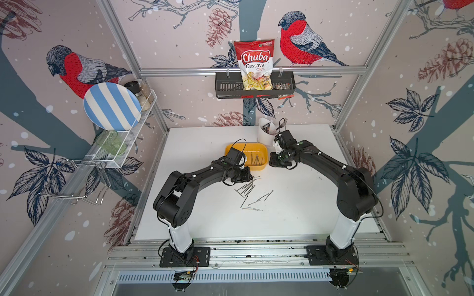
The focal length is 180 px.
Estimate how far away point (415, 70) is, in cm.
69.3
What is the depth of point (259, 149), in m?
1.087
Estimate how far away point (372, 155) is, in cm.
97.0
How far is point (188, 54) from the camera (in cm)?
91.5
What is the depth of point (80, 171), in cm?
60.4
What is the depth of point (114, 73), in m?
0.811
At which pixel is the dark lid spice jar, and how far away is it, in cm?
(137, 86), 80.1 cm
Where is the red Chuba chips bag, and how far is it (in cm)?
(255, 57), 81.4 cm
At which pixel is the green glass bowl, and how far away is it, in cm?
(108, 139), 70.1 cm
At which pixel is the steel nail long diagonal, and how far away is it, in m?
(258, 199), 0.912 m
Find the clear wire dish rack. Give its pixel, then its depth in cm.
(87, 179), 67.3 cm
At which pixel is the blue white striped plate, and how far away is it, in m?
(112, 106), 0.740 m
